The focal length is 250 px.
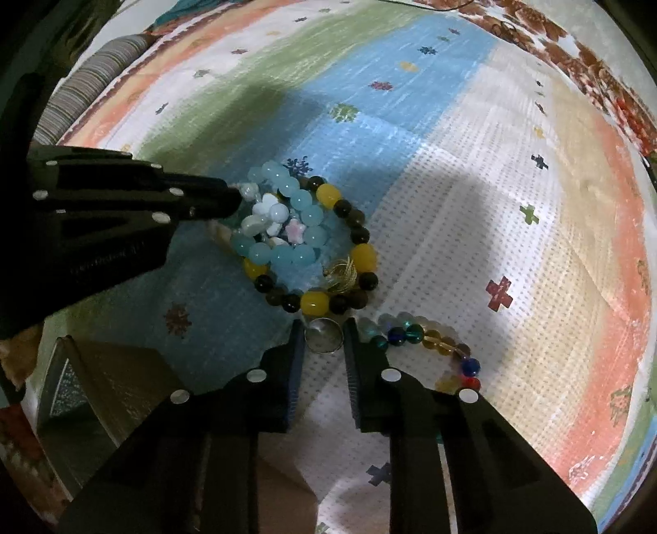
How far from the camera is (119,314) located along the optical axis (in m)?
0.130

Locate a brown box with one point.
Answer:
[110,382]

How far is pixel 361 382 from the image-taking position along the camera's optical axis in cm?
8.0

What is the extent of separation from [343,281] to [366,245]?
2.2 cm

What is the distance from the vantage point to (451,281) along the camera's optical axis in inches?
4.70

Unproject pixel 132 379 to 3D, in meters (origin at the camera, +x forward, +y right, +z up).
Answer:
(0.084, -0.093, -0.053)

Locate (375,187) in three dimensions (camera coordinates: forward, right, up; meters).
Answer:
(0.138, 0.027, 0.046)

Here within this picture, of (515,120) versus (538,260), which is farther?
(515,120)

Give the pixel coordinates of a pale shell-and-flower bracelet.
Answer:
(267, 214)

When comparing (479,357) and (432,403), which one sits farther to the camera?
(479,357)

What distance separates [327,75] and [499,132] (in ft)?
0.507

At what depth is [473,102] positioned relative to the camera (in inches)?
6.18

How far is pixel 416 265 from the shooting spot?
0.124m

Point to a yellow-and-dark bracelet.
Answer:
(361, 255)

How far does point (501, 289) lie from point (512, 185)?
75 mm

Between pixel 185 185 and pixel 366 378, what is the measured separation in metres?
0.116

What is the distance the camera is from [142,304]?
13.1 cm

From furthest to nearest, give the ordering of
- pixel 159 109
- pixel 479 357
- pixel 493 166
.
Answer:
pixel 159 109 → pixel 493 166 → pixel 479 357

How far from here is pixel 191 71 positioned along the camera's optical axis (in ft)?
0.663

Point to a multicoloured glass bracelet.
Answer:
[415, 333]

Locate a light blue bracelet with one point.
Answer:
[287, 192]

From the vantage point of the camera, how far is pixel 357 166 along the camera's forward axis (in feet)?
0.469

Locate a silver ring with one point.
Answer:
[324,336]
